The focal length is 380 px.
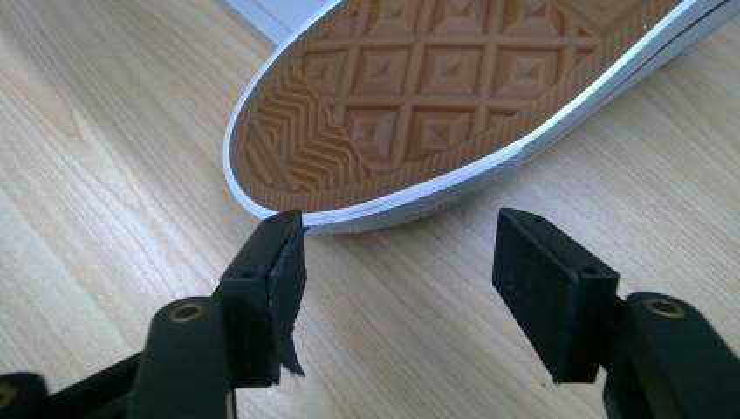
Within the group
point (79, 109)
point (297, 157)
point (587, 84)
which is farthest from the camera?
point (79, 109)

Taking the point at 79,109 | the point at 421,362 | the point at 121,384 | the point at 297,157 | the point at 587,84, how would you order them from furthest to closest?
1. the point at 79,109
2. the point at 421,362
3. the point at 297,157
4. the point at 587,84
5. the point at 121,384

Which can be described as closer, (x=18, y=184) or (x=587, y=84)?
(x=587, y=84)

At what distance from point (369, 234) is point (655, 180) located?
0.138 m

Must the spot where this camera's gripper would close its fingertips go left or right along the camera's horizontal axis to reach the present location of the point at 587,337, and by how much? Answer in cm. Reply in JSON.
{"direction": "right", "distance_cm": 3.2}

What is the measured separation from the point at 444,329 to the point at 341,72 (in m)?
0.110

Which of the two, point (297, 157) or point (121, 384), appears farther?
point (297, 157)

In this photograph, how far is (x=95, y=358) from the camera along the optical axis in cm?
15.4

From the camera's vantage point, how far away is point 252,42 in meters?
0.194

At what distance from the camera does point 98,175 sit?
0.175 metres

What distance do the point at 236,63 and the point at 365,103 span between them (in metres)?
0.097

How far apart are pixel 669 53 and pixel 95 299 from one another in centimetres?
24.0

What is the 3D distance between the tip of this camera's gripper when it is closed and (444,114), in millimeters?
43

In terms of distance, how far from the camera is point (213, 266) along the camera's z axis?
0.165 m

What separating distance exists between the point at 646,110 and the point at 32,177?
297 millimetres

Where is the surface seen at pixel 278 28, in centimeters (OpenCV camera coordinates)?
(-4.4, -8.9, 18.4)

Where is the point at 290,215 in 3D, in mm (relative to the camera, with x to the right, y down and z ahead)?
(-20, 1, 97)

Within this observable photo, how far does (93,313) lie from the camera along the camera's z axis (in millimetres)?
159

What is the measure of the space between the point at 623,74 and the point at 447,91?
0.055m

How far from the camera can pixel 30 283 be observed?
161 mm

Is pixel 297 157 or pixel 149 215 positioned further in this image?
pixel 149 215

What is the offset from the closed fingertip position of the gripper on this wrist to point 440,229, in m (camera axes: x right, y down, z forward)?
(0.023, 0.000, 0.058)

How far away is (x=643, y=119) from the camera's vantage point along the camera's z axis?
0.186 m

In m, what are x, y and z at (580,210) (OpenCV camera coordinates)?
(0.098, 0.000, 0.174)

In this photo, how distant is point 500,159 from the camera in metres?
0.112

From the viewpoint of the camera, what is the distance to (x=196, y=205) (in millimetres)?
172

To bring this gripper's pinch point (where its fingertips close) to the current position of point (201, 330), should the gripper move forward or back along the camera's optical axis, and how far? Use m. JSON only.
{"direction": "back", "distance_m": 0.051}
